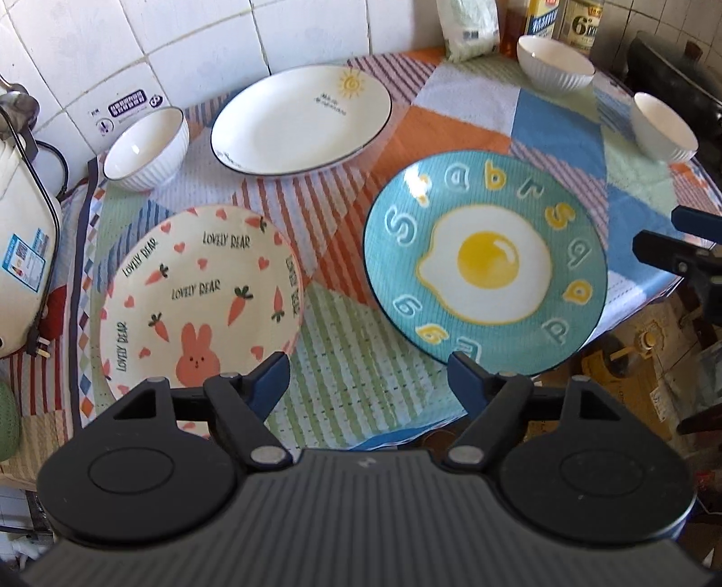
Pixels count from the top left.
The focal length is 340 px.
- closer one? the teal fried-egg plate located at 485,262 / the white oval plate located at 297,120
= teal fried-egg plate
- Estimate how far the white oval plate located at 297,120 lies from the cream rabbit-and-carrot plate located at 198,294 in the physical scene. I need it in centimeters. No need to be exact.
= 23
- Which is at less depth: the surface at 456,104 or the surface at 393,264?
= surface at 393,264
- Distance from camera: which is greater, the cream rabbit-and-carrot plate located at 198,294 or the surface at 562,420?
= cream rabbit-and-carrot plate located at 198,294
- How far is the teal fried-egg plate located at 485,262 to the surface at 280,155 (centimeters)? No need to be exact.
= 23
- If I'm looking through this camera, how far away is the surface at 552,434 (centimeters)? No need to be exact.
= 6
